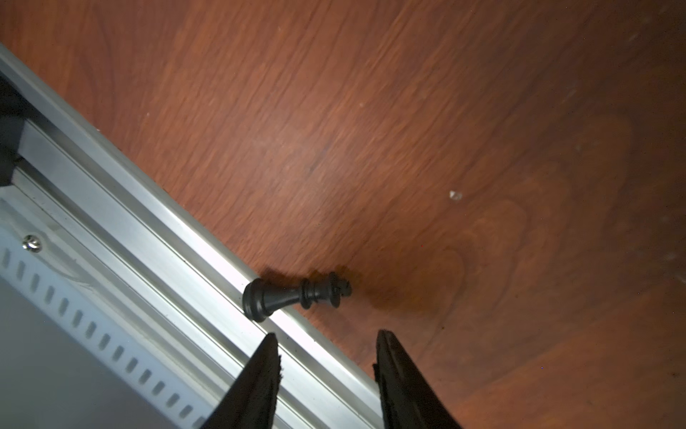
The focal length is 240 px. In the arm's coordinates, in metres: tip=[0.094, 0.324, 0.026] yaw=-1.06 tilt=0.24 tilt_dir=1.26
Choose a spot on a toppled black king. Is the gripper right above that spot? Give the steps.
Toppled black king: pixel (293, 295)
Going straight down, the gripper lands at: (342, 313)
Gap right in the image ≈ -0.023 m
Gap up in the image ≈ 0.010 m
Image right, in the arm's axes = (cos(yaw), sin(yaw)) = (cos(-1.06), sin(-1.06)) = (0.489, -0.872)
Image up, in the arm's axes = (-sin(yaw), cos(yaw)) = (0.872, 0.489)
Move = gap right × image right + gap up × image up = -0.023 × (0.489, -0.872) + 0.010 × (0.872, 0.489) = (-0.003, 0.025) m
New position = tip + move = (0.094, 0.324) + (-0.003, 0.025) = (0.091, 0.349) m
Length of the move = √((-0.003)² + 0.025²) = 0.025 m
Lined up (within 0.02 m)? 0.025 ≥ 0.02, so no
